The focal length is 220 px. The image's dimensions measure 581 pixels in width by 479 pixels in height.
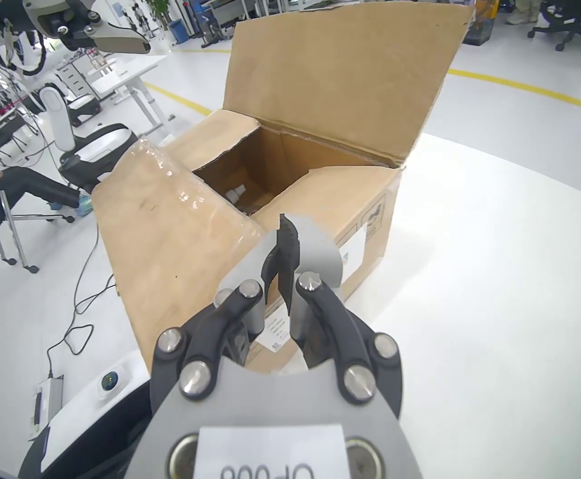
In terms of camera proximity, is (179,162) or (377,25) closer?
(377,25)

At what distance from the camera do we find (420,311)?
24.7cm

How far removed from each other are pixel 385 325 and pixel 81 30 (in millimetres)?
427

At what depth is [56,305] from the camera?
126.8 cm

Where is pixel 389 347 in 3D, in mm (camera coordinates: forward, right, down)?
(67, 34, 37)

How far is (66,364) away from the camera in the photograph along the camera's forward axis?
1014 mm

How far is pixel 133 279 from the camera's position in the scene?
0.179 meters

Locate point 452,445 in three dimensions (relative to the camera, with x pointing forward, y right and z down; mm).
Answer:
(175, 157, 199)

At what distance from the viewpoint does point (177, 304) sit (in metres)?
0.151

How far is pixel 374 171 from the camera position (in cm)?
18.1

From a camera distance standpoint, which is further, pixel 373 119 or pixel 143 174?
pixel 143 174

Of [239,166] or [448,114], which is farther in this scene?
[448,114]

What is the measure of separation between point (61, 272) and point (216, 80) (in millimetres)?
2666

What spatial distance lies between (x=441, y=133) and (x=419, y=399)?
4.856ft

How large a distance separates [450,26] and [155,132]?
267.3 cm

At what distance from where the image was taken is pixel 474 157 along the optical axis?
347 mm

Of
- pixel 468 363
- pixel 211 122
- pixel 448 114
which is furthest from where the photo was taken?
pixel 448 114

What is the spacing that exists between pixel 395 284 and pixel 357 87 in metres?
0.228

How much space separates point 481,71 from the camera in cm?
145.4

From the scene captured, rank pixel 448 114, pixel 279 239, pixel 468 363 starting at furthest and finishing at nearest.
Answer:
pixel 448 114, pixel 468 363, pixel 279 239

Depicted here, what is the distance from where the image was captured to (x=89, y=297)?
1.232 m

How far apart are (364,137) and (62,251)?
2.266 meters

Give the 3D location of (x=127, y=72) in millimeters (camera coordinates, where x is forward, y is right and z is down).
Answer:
(1606, -1218, -1240)
